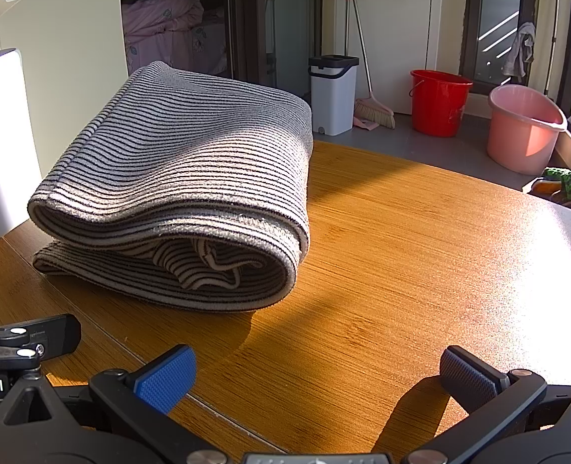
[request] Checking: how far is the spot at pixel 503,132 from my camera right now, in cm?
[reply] 151.8 cm.
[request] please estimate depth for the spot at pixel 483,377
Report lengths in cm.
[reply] 9.4 cm.
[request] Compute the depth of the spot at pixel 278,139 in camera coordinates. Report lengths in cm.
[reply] 21.9 cm.
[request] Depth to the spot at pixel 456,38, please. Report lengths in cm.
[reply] 185.5 cm.
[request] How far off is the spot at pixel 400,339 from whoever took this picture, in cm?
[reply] 16.4 cm.
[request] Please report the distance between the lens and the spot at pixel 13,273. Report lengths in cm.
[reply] 21.7 cm.
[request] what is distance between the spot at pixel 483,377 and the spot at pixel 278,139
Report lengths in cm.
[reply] 17.0 cm.
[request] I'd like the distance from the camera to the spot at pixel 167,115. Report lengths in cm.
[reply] 23.1 cm.
